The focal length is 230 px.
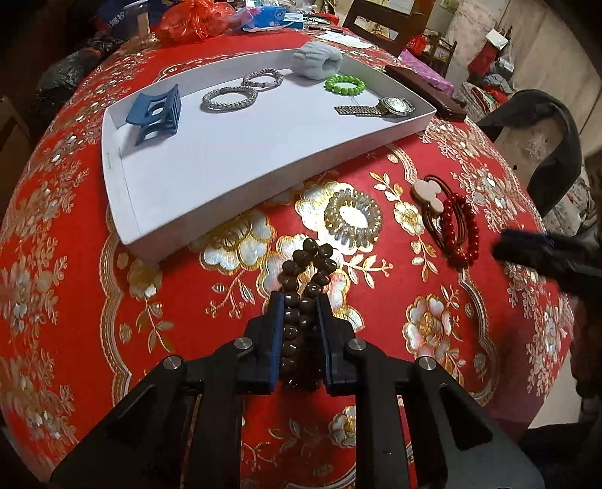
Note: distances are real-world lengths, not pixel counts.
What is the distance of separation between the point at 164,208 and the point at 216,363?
0.405 feet

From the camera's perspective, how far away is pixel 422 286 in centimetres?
14.5

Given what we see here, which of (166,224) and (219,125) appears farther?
(219,125)

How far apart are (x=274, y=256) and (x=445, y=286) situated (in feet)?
0.419

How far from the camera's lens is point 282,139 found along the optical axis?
18.8 centimetres

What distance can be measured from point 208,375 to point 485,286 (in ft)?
0.697

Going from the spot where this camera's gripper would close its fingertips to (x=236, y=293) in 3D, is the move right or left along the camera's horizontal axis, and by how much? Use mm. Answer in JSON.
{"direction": "left", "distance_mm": 35}

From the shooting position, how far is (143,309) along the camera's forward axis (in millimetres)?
116

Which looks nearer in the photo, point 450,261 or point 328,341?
point 328,341

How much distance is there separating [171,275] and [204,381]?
86 mm

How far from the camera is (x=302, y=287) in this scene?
0.446 ft

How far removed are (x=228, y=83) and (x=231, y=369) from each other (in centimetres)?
30.7

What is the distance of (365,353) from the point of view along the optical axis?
7.3cm

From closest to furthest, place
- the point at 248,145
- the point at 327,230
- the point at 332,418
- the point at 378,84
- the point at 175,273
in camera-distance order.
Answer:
the point at 332,418 → the point at 175,273 → the point at 327,230 → the point at 248,145 → the point at 378,84

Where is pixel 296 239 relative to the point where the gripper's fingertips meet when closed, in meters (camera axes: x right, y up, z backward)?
(-0.001, 0.040, -0.019)

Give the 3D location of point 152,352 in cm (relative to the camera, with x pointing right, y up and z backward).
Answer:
(-8.6, -6.2, -10.6)

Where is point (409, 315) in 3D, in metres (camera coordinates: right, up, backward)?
(0.073, -0.045, -0.135)

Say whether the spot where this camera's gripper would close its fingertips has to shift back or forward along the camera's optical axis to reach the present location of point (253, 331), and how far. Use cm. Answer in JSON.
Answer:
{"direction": "back", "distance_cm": 4.0}

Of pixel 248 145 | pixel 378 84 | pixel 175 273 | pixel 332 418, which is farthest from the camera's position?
pixel 378 84

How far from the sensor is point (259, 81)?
238 mm

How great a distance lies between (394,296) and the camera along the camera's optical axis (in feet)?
0.458

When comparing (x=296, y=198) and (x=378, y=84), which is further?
(x=378, y=84)

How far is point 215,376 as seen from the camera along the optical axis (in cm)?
6.2

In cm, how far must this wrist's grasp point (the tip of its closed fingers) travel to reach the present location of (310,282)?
1.7

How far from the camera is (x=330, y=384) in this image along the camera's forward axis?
66 millimetres

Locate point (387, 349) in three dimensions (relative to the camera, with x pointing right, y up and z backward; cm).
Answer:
(5.4, -6.3, -12.4)

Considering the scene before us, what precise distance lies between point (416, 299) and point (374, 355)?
8.7 cm
